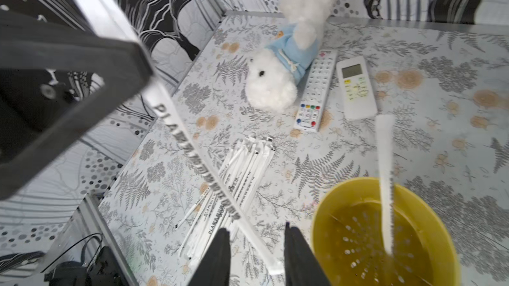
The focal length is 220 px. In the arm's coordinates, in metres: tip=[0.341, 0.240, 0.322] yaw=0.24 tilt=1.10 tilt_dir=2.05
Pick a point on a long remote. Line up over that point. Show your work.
Long remote: pixel (322, 67)
Where the gripper would land: (342, 261)
Error right in the image ≈ 0.025 m (measured in the arm's xy plane; from this camera angle, the point appears left of the landing spot)
Error up in the image ≈ 0.326 m
Image right, in the arm's axes = (cos(yaw), sin(yaw)) = (cos(0.24), sin(0.24)) = (0.971, 0.238)
Image up, in the arm's axes = (-sin(yaw), cos(yaw)) = (-0.238, 0.971)
Move = error right × image right + error up × image up = 0.025 × (0.971, 0.238) + 0.326 × (-0.238, 0.971) = (-0.053, 0.322) m
Goal = tip + move = (0.341, 0.240) + (-0.053, 0.322) = (0.288, 0.562) m
Length of the move = √((-0.053)² + 0.322²) = 0.326 m
Lined up already (within 0.02 m)? 0.326 ≥ 0.02, so no
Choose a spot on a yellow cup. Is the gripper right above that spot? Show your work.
Yellow cup: pixel (354, 191)
Where the gripper would land: (342, 261)
Error right in the image ≈ 0.037 m
Error up in the image ≈ 0.061 m
Image right, in the arm's axes = (cos(yaw), sin(yaw)) = (cos(0.24), sin(0.24)) = (0.971, 0.238)
Image up, in the arm's axes = (-sin(yaw), cos(yaw)) = (-0.238, 0.971)
Move = error right × image right + error up × image up = 0.037 × (0.971, 0.238) + 0.061 × (-0.238, 0.971) = (0.021, 0.068) m
Goal = tip + move = (0.341, 0.240) + (0.021, 0.068) = (0.362, 0.308) m
Length of the move = √(0.021² + 0.068²) = 0.071 m
Lined up (within 0.02 m)? 0.071 ≥ 0.02, so no
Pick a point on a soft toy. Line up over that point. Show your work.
Soft toy: pixel (278, 64)
Where the gripper would land: (342, 261)
Error right in the image ≈ -0.049 m
Error up in the image ≈ 0.304 m
Image right, in the arm's axes = (cos(yaw), sin(yaw)) = (cos(0.24), sin(0.24)) = (0.971, 0.238)
Image up, in the arm's axes = (-sin(yaw), cos(yaw)) = (-0.238, 0.971)
Move = error right × image right + error up × image up = -0.049 × (0.971, 0.238) + 0.304 × (-0.238, 0.971) = (-0.120, 0.284) m
Goal = tip + move = (0.341, 0.240) + (-0.120, 0.284) = (0.221, 0.524) m
Length of the move = √((-0.120)² + 0.284²) = 0.308 m
Lined up already (within 0.02 m)? 0.308 ≥ 0.02, so no
